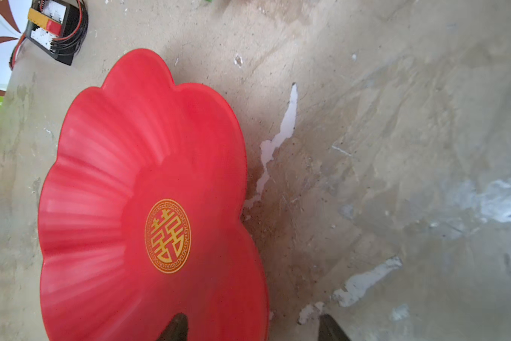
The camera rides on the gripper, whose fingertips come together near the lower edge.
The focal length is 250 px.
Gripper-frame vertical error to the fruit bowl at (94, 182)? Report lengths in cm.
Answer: Shift 2.0 cm down.
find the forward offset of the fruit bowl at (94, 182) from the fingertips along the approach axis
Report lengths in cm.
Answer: Roughly 16.4 cm.
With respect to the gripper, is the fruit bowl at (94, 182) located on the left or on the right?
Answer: From what I can see, left.
